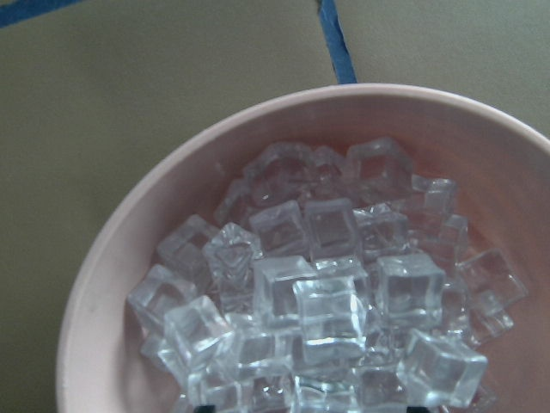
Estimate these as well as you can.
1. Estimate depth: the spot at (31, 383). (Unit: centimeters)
Roughly 22.9 centimeters
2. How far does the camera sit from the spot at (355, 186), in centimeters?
Roughly 17.5 centimeters
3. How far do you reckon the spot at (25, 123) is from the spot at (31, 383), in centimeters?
Roughly 14.8 centimeters
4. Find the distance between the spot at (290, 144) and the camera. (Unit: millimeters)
Roughly 167 millimeters
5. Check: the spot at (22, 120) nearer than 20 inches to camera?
Yes
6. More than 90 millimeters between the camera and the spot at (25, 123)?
Yes
